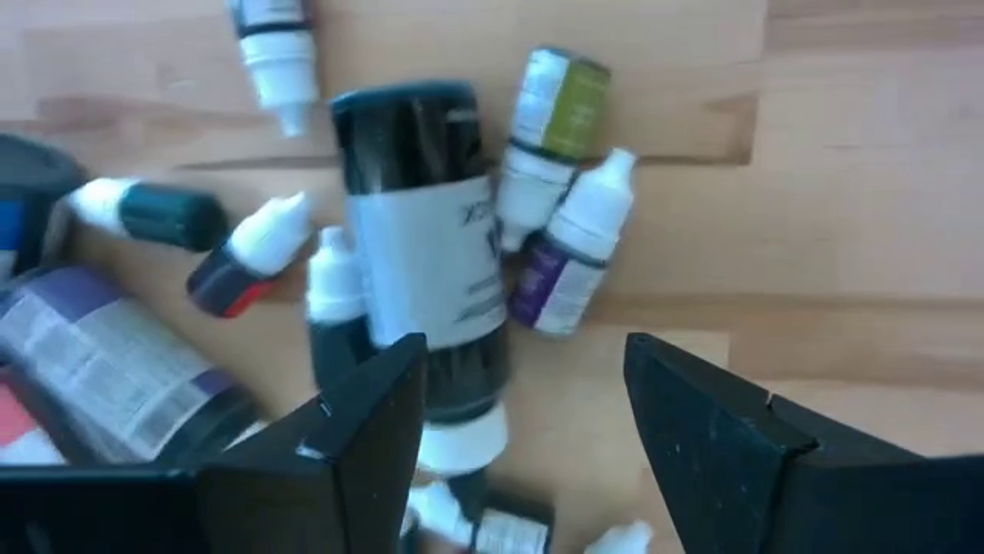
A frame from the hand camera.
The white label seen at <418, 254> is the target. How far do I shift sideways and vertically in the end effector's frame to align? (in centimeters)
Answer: The alignment correction needed for the white label seen at <418, 254> in the end effector's frame is 2.6 centimeters to the left and 2.1 centimeters up.
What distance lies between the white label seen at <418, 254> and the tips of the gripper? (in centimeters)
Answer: Straight-line range from the fingertips to the white label seen at <418, 254>: 3.5 centimeters.
